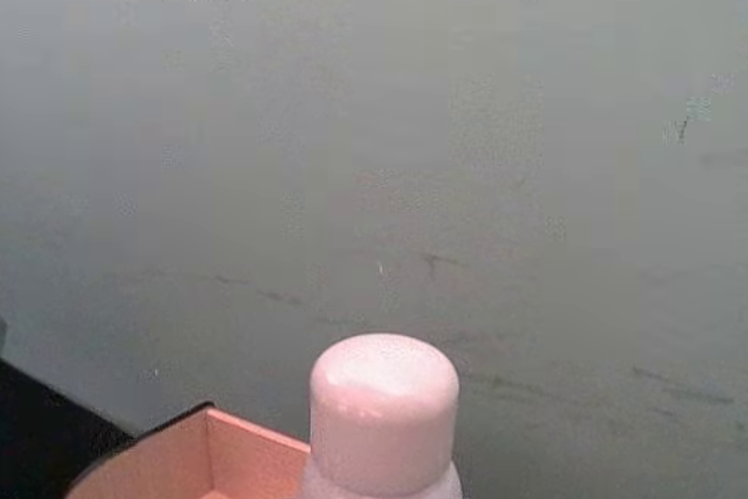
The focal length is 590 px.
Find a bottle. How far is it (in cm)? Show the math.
Location: (379, 492)
Edges: (298, 493), (460, 489)
Size in pixels = sqrt((460 - 298)**2 + (493 - 489)**2) = 162 px
Physical size ~ 3.8 cm
Depth = focal length * physical size / size in pixels = 590 * 3.8 / 162 = 13.8 cm
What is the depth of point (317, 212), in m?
0.350
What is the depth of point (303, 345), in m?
0.391
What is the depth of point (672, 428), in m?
0.261
